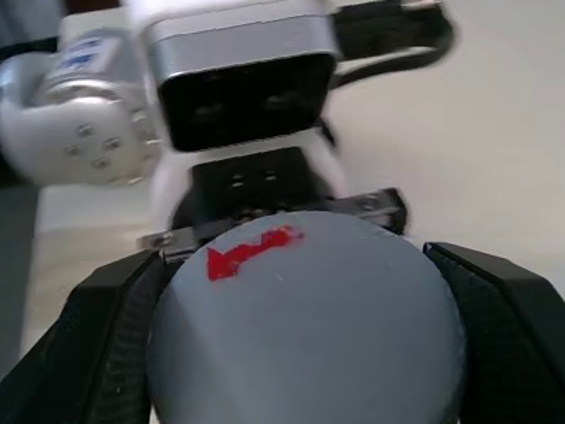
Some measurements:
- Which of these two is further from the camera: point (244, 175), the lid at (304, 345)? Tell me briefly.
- Probably point (244, 175).
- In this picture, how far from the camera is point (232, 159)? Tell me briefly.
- Point (232, 159) sits about 0.158 metres away.
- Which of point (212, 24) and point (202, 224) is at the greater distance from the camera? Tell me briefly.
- The farther one is point (202, 224).
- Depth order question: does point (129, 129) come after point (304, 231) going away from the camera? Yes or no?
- Yes.
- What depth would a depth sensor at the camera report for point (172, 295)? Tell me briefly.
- I'd say 0.089 metres.
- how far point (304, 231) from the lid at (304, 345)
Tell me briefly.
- Looks like 0.022 metres.
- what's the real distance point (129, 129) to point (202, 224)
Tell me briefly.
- Somewhere around 0.085 metres.
